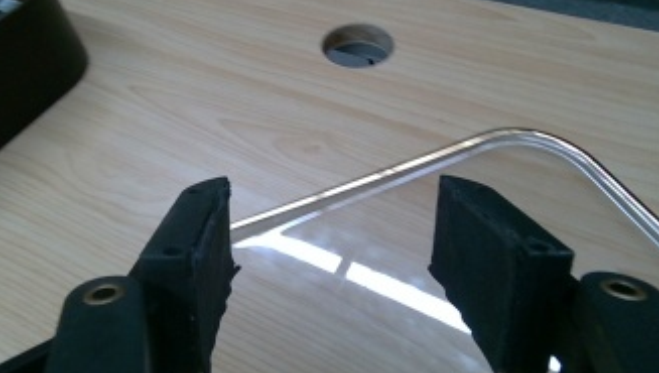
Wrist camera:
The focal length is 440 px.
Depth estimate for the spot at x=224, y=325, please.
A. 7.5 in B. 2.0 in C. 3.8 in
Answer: A
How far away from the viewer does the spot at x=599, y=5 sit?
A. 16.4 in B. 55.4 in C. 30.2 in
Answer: B
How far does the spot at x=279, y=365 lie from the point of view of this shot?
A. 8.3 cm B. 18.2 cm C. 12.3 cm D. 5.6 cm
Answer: B
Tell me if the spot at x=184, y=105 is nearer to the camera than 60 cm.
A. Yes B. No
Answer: A
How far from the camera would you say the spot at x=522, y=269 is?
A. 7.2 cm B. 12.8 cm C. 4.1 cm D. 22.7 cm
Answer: A
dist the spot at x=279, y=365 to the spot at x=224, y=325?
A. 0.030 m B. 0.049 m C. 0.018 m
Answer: A
